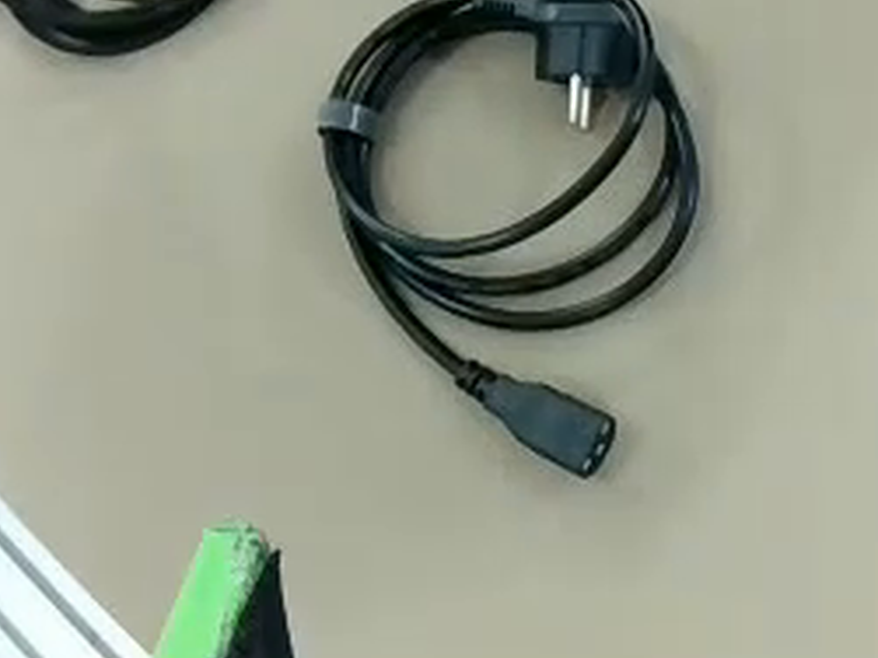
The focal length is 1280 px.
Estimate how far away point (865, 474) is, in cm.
42.7
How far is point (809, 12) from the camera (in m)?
0.499
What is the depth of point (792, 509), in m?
0.424
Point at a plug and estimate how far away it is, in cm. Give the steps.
Pixel: (582, 40)
Edges: (579, 3), (593, 118)
Span in the image = √((593 − 579)² + (118 − 3)²) = 116 px
Physical span ≈ 4.3 cm
Depth = focal length × physical span ÷ span in the image = 1280 × 4.3 ÷ 116 = 47.4 cm
